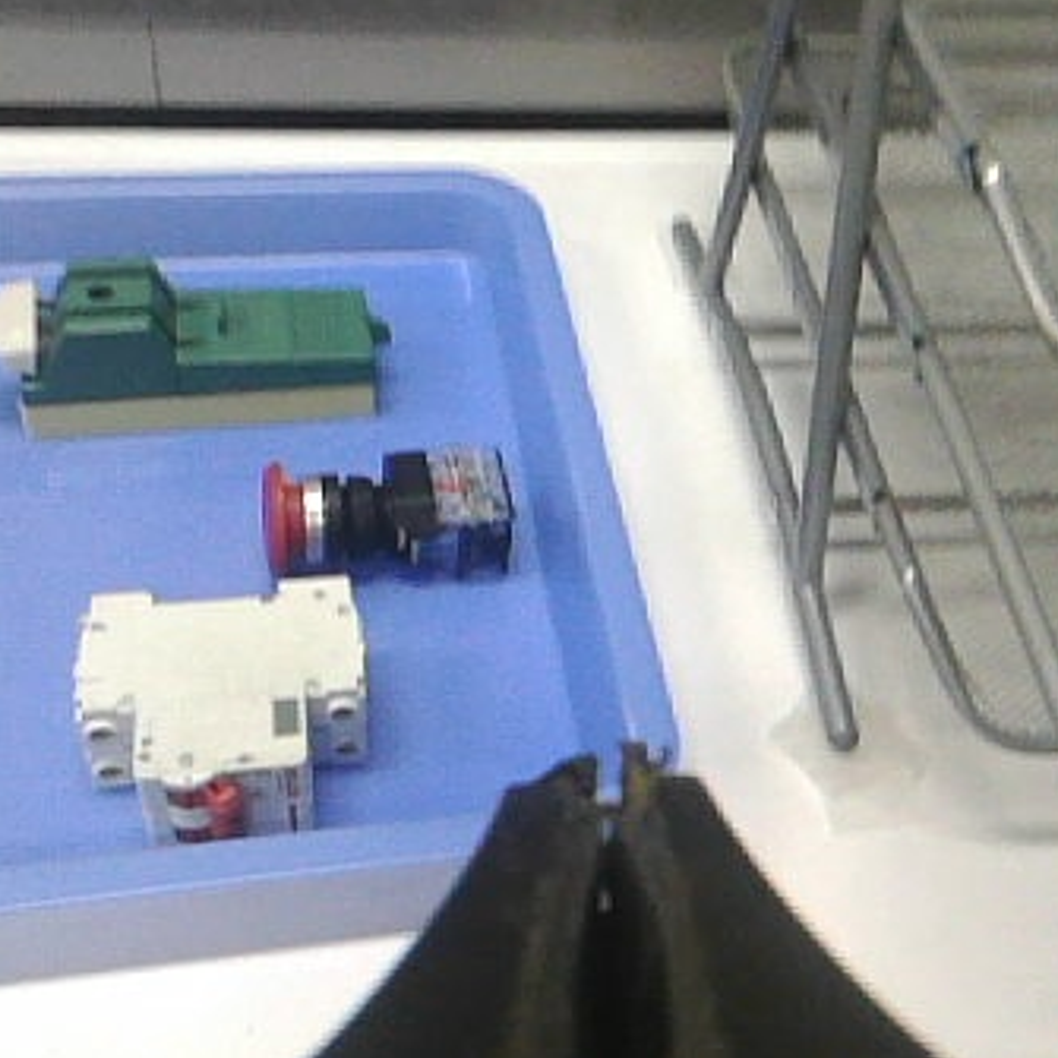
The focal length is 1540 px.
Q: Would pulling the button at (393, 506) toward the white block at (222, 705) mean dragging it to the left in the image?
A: Yes.
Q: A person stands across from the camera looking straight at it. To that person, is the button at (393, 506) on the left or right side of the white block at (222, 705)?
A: Left.
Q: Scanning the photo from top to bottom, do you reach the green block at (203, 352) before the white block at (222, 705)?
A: Yes.
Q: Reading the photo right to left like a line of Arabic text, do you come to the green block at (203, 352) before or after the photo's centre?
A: After.
